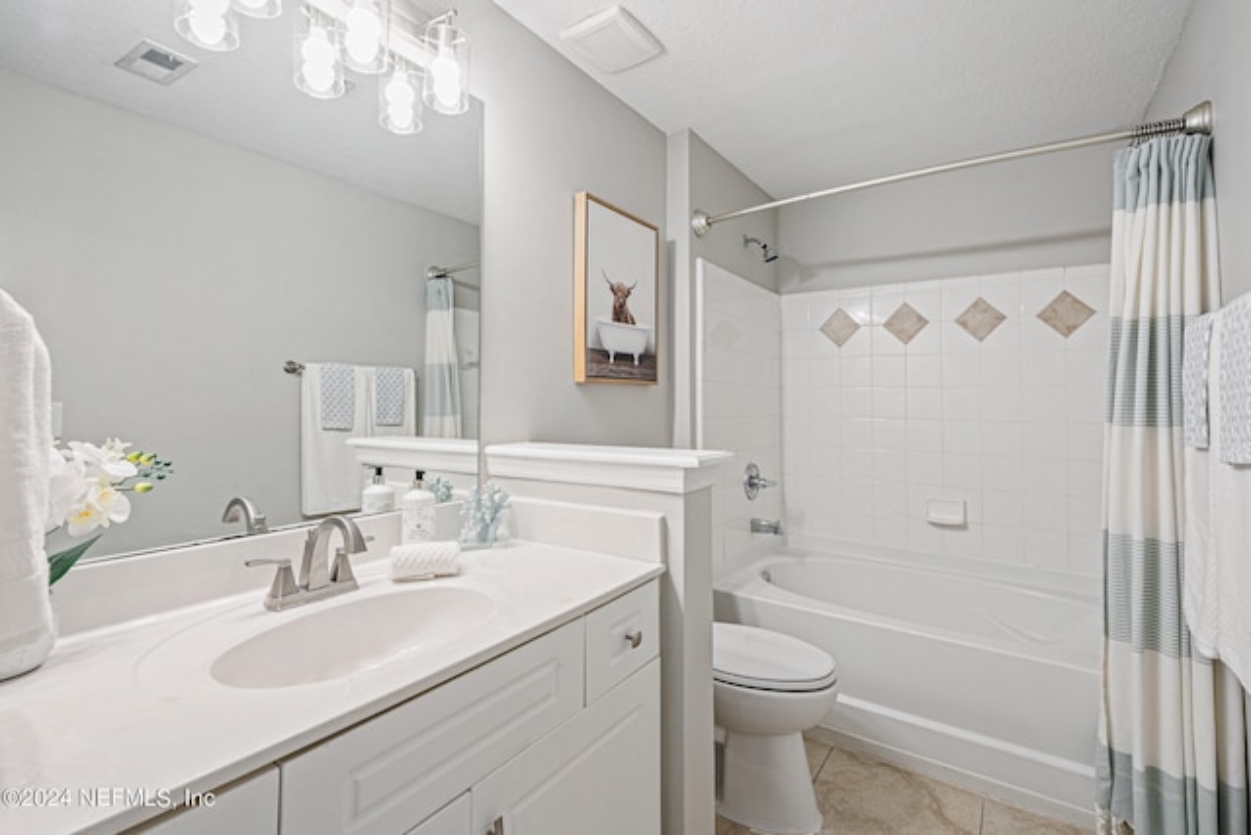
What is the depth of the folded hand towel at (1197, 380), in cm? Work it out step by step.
Edge pixels: (1200, 315), (1193, 448)
Real span ≈ 31.0 cm
Span in the image = √((1200 - 1193)² + (448 - 315)²) = 133 px
Focal length ≈ 570 px
Distance = focal length · real span / span in the image = 570 · 31.0 / 133 = 132.9 cm
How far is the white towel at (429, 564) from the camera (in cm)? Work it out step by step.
Edge pixels: (389, 564), (460, 557)
Real span ≈ 14.7 cm
Span in the image = √((460 - 389)² + (564 - 557)²) = 71 px
Distance = focal length · real span / span in the image = 570 · 14.7 / 71 = 118.0 cm
